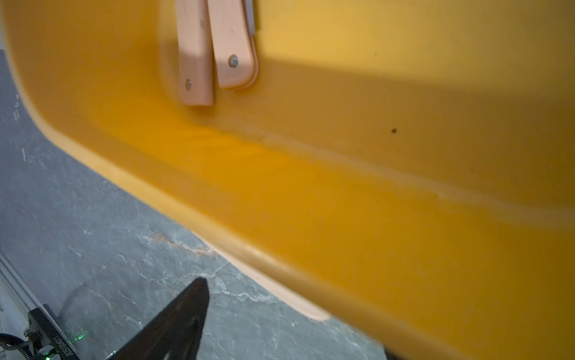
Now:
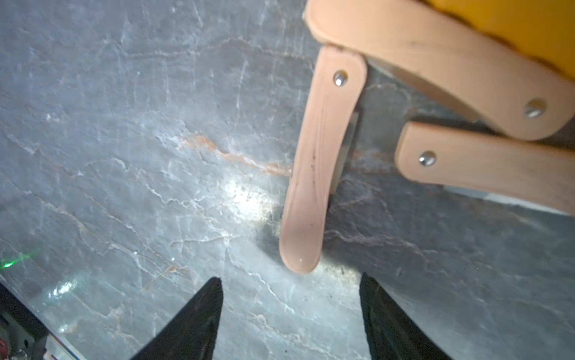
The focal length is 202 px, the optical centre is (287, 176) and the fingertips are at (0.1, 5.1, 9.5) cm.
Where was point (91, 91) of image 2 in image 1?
[102, 213]
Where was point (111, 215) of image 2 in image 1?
[123, 295]
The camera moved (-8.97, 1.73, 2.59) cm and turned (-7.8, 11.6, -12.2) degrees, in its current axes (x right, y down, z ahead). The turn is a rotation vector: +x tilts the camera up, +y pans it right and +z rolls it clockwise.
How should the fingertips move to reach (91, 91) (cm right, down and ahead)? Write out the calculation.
Match in image 1: (102, 213)
Lens distortion: small
With the camera's turn undone = (102, 213) rotated by (7.8, -11.6, 12.2) degrees = (7, 136)
Shift in x = 7 - 91 = -84 px
Pixels from centre = 7 - 287 = -280 px
Depth = (focal length × move right - pixels from centre × move ahead) / shift = (202 × (-8.97) - (-280) × 2.59) / (-84) = (-1811.94 - (-725.2)) / (-84) = -1086.74 / (-84) = 12.9 cm
Right of the camera ≈ -12.6 cm
Down from the camera ≈ -5.0 cm
Offset = (right, down, depth) - fingertips = (-12.6, -5.0, 12.9) - (0.1, 5.1, 9.5) = (-12.7, -10.1, 3.4) cm
Is that point where the fingertips would close? no
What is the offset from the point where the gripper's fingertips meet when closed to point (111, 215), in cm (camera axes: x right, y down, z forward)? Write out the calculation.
Match in image 1: (123, 295)
Lens distortion: small
With the camera's turn undone = (123, 295) rotated by (7.8, -11.6, 12.2) degrees = (31, 236)
Shift in x = 31 - 111 = -80 px
Pixels from centre = 31 - 287 = -256 px
Depth = (focal length × move right - pixels from centre × move ahead) / shift = (202 × (-8.97) - (-256) × 2.59) / (-80) = (-1811.94 - (-663.04)) / (-80) = -1148.9 / (-80) = 14.4 cm
Right of the camera ≈ -12.6 cm
Down from the camera ≈ 2.6 cm
Offset = (right, down, depth) - fingertips = (-12.6, 2.6, 14.4) - (0.1, 5.1, 9.5) = (-12.7, -2.5, 4.9) cm
Is that point where the fingertips would close? no
